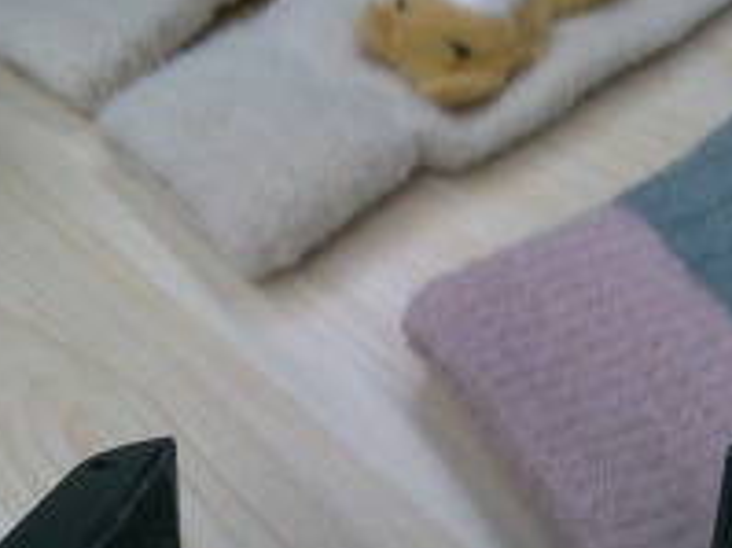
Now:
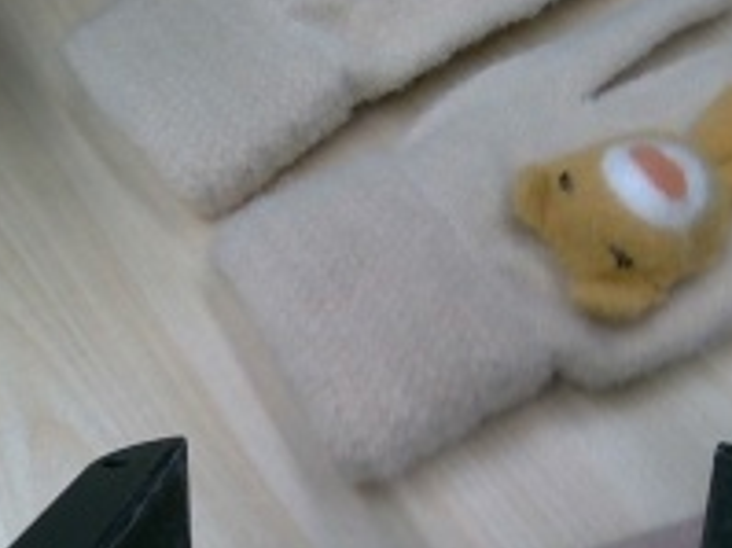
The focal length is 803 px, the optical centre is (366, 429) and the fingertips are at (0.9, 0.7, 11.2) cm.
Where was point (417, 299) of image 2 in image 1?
[289, 114]
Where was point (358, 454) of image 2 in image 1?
[255, 240]
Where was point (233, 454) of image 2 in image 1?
[144, 288]
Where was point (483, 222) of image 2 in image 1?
[339, 56]
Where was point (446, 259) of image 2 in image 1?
[310, 85]
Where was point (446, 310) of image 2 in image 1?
[316, 116]
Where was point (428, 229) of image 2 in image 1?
[291, 70]
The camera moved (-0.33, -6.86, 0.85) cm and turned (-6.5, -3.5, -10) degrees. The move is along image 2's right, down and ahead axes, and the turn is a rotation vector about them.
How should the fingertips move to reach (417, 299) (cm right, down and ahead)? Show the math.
Match in image 1: (289, 114)
Lens distortion: small
With the camera's turn undone = (289, 114) rotated by (6.5, 3.5, 10) degrees = (402, 0)
Disparity in y = 0 - 299 = -299 px
Pixels from centre = 0 - 429 = -429 px
Depth = (focal length * move down - pixels from centre * move ahead) / disparity = (803 * (-6.86) - (-429) * 0.85) / (-299) = (-5508.58 - (-364.65)) / (-299) = -5143.93 / (-299) = 17.2 cm
Right of the camera = (x - centre x) * depth / focal length = (417 - 366) * 17.2 / 803 = 1.1 cm
Down from the camera = (y - centre y) * depth / focal length = (299 - 429) * 17.2 / 803 = -2.8 cm
Offset = (right, down, depth) - fingertips = (1.1, -2.8, 17.2) - (0.9, 0.7, 11.2) = (0.2, -3.5, 6.0) cm
Between the fingers? no
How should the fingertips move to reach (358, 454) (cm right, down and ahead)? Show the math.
Match in image 1: (255, 240)
Lens distortion: small
With the camera's turn undone = (255, 240) rotated by (6.5, 3.5, 10) degrees = (345, 130)
Disparity in y = 130 - 454 = -324 px
Pixels from centre = 130 - 429 = -299 px
Depth = (focal length * move down - pixels from centre * move ahead) / disparity = (803 * (-6.86) - (-299) * 0.85) / (-324) = (-5508.58 - (-254.15)) / (-324) = -5254.43 / (-324) = 16.2 cm
Right of the camera = (x - centre x) * depth / focal length = (358 - 366) * 16.2 / 803 = -0.2 cm
Down from the camera = (y - centre y) * depth / focal length = (454 - 429) * 16.2 / 803 = 0.5 cm
Offset = (right, down, depth) - fingertips = (-0.2, 0.5, 16.2) - (0.9, 0.7, 11.2) = (-1.1, -0.2, 5.0) cm
Between the fingers? no
